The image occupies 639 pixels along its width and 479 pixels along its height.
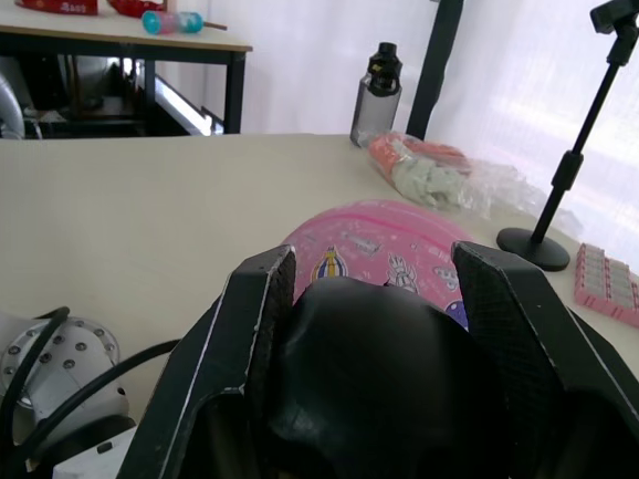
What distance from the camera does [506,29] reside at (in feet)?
2.762

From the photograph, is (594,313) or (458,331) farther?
(594,313)

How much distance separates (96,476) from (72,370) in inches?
2.65

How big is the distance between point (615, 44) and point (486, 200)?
0.791 feet

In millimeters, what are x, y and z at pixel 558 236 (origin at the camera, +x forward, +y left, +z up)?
(654, -373, 5)

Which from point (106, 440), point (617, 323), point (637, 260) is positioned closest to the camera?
point (106, 440)

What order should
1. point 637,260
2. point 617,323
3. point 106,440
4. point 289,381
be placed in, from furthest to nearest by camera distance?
1. point 637,260
2. point 617,323
3. point 106,440
4. point 289,381

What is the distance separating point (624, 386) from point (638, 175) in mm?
801

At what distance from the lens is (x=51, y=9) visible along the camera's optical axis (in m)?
1.363

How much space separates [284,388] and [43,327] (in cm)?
23.6

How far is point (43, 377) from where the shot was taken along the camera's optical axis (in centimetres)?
22.6

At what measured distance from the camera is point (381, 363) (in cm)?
6.6

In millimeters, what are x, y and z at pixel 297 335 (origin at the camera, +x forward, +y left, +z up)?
(71, 3, -16)

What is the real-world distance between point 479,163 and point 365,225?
49.1 centimetres

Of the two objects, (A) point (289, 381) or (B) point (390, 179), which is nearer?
(A) point (289, 381)

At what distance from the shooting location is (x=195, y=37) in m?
1.435

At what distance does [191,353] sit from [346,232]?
0.196 meters

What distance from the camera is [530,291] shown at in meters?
0.068

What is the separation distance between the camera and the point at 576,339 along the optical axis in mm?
60

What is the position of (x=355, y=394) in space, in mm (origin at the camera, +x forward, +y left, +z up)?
(62, -5, -22)

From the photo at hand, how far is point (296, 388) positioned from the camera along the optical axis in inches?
2.51

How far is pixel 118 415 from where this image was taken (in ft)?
0.754
